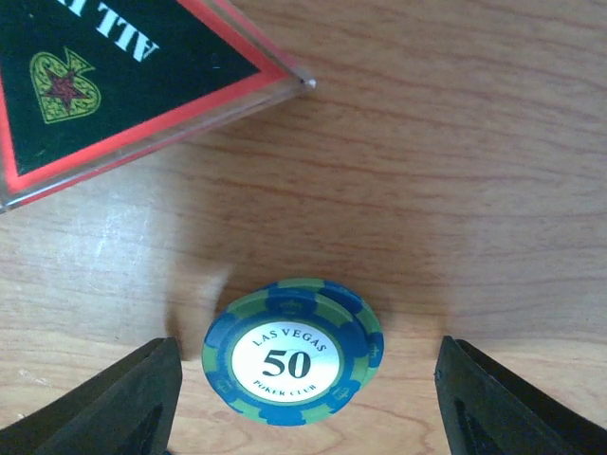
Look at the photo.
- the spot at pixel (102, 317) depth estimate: 94 mm.
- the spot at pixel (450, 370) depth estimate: 85 mm.
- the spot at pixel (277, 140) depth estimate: 76 mm.
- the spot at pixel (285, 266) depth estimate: 89 mm.
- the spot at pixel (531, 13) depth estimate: 66 mm.
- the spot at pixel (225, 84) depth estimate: 67 mm.
